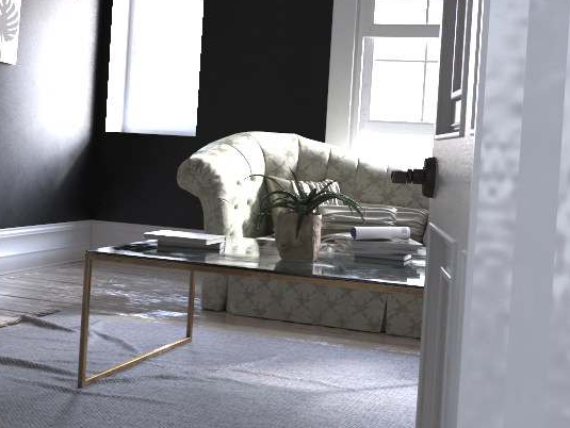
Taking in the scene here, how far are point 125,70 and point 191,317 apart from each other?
3810 mm

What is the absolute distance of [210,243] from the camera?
409 cm

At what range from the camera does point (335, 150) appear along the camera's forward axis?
6648mm

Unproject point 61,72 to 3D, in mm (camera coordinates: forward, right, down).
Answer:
(7328, -1758, -1108)

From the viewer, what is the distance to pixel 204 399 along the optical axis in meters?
3.81

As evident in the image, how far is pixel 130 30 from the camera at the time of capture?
26.6ft

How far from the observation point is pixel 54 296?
6013 mm

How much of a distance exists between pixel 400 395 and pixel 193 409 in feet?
3.08

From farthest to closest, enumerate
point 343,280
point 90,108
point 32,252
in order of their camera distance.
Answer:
point 90,108 → point 32,252 → point 343,280

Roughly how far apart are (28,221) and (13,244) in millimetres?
255

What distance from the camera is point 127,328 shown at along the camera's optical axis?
512 cm

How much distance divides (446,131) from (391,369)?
2.96 m

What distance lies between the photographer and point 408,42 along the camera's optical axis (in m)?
7.02

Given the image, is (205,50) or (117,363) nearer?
(117,363)

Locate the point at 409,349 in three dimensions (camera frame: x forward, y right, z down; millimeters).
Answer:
(5083, 660, 718)

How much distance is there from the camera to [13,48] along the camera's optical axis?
6.67m

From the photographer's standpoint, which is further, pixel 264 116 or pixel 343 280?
pixel 264 116

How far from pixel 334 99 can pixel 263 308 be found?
2065 mm

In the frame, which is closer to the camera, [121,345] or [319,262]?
[319,262]

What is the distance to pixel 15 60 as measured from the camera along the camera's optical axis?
6711mm

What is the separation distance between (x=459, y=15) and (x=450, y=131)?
21 cm

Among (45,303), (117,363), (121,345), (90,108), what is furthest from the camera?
(90,108)

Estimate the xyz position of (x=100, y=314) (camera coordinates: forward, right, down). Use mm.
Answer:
(5500, -1070, 583)
